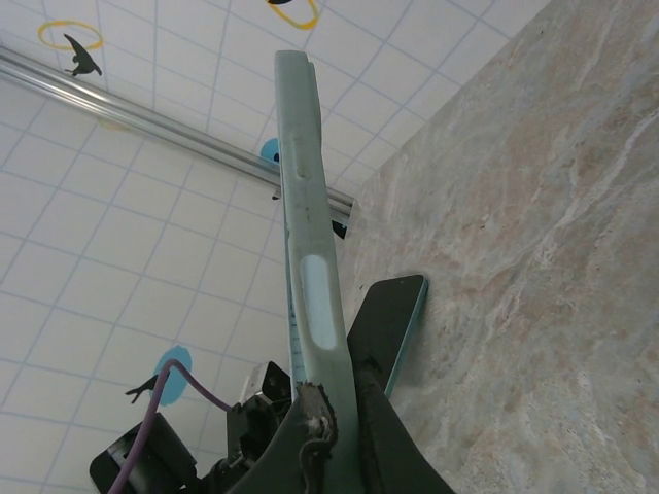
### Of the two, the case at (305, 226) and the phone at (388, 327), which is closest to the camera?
The case

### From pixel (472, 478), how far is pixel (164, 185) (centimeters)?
60.9 centimeters

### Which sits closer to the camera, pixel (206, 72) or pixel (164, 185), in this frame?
Pixel (206, 72)

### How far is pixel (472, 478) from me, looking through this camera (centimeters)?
25.9 centimeters

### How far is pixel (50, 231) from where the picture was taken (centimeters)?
58.1 centimeters

